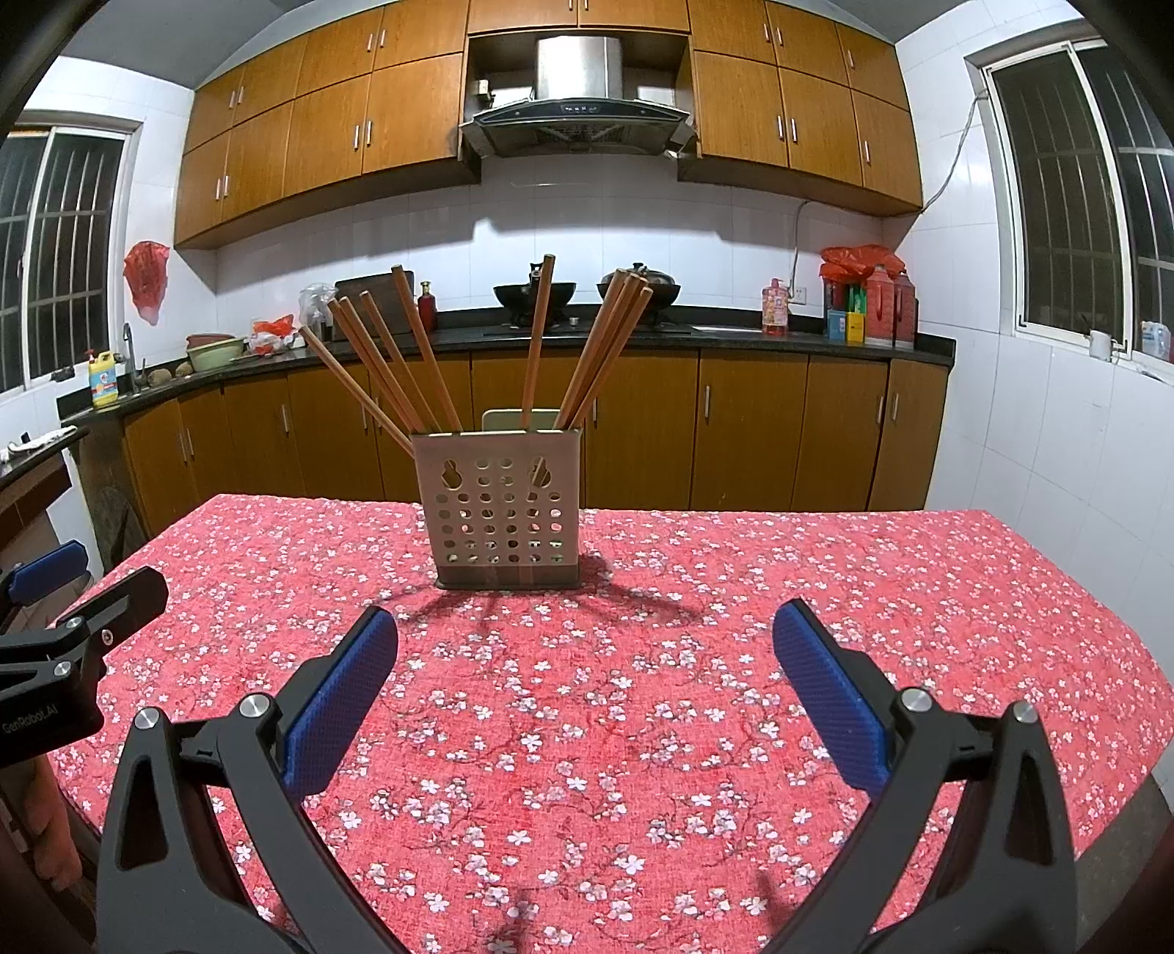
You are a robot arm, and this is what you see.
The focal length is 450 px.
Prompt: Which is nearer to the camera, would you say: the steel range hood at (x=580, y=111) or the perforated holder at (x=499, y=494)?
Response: The perforated holder sits closer.

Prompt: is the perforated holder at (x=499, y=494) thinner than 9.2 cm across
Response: No.

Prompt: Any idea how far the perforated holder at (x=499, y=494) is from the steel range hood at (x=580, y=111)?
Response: It's about 160.1 cm.

